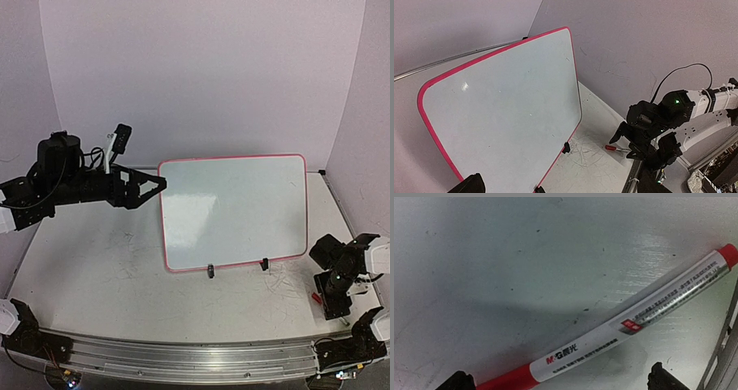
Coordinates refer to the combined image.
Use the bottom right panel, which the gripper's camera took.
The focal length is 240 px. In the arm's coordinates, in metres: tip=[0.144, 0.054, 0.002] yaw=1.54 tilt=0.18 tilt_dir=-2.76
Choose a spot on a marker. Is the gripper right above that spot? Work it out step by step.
Marker: pixel (613, 338)
Going straight down, the gripper lands at: (565, 369)
Offset right in the image ≈ 0.020 m
Offset up in the image ≈ 0.018 m
Image right, in the arm's axes = (cos(yaw), sin(yaw)) = (cos(1.54), sin(1.54)) = (0.031, 1.000)
Image up, in the arm's axes = (-sin(yaw), cos(yaw)) = (-1.000, 0.031)
Move = offset right * image right + offset up * image up = 0.020 * (0.031, 1.000) + 0.018 * (-1.000, 0.031) = (-0.017, 0.021) m
Goal = tip + move = (0.144, 0.054) + (-0.017, 0.021) = (0.127, 0.075) m
Distance to move = sqrt((-0.017)^2 + 0.021^2) = 0.027 m
Lined up (within 0.02 m)? 0.027 >= 0.02, so no
